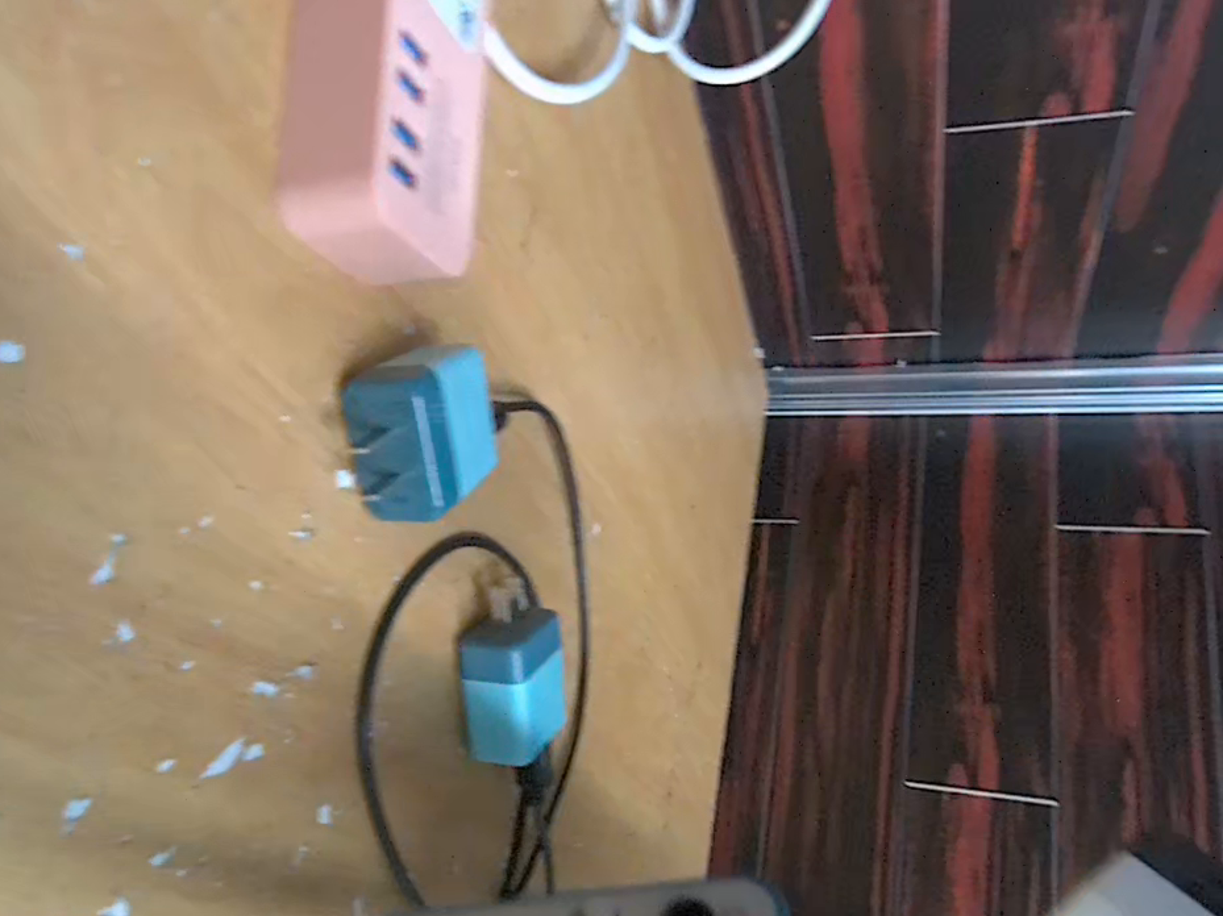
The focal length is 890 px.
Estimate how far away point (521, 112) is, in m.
0.352
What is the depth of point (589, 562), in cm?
44.3
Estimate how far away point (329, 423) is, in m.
0.251
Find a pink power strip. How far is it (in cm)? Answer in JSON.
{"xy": [386, 67], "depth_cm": 21.7}
